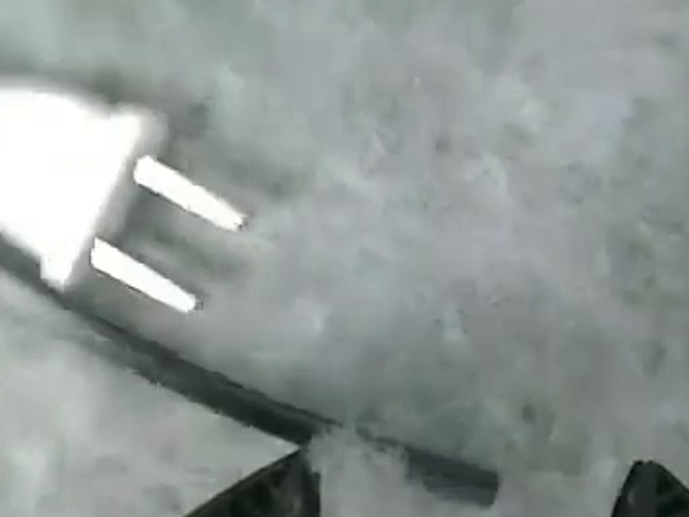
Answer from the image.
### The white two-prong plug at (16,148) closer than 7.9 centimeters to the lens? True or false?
False

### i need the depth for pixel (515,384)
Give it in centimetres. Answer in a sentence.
The depth is 13.7 centimeters.

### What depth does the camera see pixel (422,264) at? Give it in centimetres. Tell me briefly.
Roughly 13.3 centimeters.

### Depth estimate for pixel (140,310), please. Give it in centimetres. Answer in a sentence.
The depth is 13.2 centimeters.

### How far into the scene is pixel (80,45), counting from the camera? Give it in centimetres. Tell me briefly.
About 12.5 centimeters.

